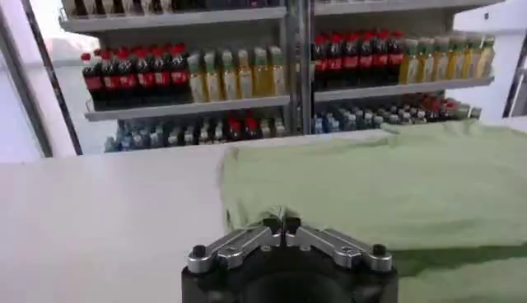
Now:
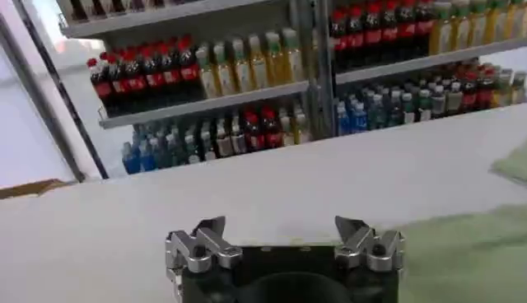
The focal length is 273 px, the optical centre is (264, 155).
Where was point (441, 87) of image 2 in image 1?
[409, 114]
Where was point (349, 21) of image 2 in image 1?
[330, 46]
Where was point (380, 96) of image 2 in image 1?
[355, 117]
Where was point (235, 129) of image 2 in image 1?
[217, 134]
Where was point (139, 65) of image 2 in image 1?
[132, 64]
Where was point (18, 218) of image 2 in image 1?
[5, 179]
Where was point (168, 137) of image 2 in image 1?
[152, 136]
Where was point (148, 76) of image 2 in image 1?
[139, 76]
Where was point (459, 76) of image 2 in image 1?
[425, 107]
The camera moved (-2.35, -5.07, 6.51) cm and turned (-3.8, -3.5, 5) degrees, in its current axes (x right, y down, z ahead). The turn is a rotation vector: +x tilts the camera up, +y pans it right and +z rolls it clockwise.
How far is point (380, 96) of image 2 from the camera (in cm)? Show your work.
Same point in image 1: (355, 117)
Lens distortion: small
Without the rotation = (355, 117) rotated by (3.8, 3.5, -5) degrees = (371, 88)
Disparity in x = 371 - 380 = -9 px, too small to triangulate
Estimated depth: about 118.3 cm
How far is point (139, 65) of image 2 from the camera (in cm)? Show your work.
Same point in image 1: (132, 64)
Lens distortion: small
Without the rotation = (132, 64) rotated by (3.8, 3.5, -5) degrees = (141, 58)
Disparity in y = 58 - 65 = -7 px, too small to triangulate
Estimated depth: about 106.0 cm
